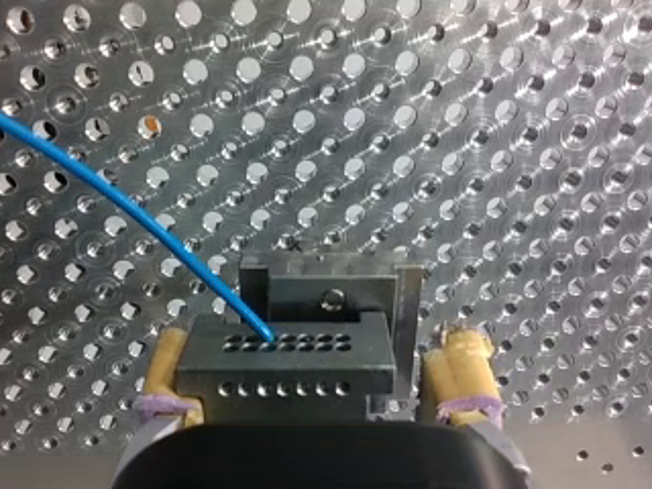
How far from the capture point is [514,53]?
0.25 meters

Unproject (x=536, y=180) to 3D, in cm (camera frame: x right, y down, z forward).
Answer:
(9.1, -2.8, 26.9)

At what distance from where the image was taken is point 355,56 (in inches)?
9.56

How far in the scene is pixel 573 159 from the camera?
0.27 metres

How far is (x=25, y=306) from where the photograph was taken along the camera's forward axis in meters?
0.27

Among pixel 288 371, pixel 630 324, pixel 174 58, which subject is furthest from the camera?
pixel 630 324

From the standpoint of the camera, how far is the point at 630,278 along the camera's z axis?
0.955 ft

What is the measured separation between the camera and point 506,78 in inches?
9.90

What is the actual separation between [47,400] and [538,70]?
26.0cm

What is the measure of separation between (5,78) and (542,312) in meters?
0.25

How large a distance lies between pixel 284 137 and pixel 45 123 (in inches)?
3.75

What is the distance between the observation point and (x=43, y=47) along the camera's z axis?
233mm

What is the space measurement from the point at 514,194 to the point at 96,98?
17.8 centimetres

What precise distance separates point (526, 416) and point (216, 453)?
262mm

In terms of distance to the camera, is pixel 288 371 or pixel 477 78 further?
pixel 477 78

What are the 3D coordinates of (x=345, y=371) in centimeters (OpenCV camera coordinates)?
(0.4, 2.8, 13.2)

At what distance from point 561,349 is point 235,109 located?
7.64 inches

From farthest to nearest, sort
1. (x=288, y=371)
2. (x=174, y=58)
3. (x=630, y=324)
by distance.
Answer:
(x=630, y=324) > (x=174, y=58) > (x=288, y=371)

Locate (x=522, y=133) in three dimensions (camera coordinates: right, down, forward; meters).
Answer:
(0.082, -0.047, 0.261)

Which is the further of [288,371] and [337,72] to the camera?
[337,72]

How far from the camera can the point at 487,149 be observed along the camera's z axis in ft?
0.86

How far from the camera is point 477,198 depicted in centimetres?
27.1

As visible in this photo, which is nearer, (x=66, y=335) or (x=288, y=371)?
(x=288, y=371)
